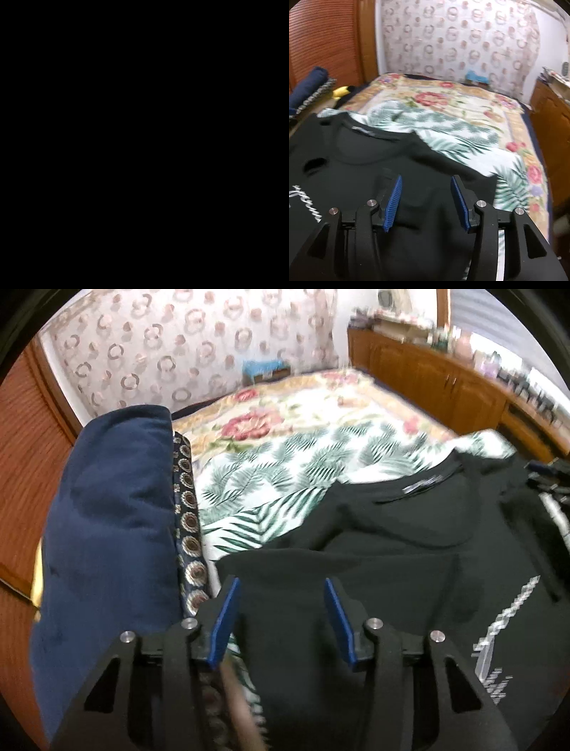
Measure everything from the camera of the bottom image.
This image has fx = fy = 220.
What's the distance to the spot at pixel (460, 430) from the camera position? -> Roughly 93.1 centimetres from the viewpoint.
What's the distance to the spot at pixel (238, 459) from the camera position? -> Roughly 58.9 centimetres from the viewpoint.
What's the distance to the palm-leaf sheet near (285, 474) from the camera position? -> Roughly 57.8 centimetres from the viewpoint.
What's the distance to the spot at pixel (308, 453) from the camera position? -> Roughly 62.4 centimetres from the viewpoint.
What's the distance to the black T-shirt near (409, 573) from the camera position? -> Roughly 15.2 centimetres from the viewpoint.
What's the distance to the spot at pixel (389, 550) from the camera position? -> Roughly 16.6 centimetres from the viewpoint.
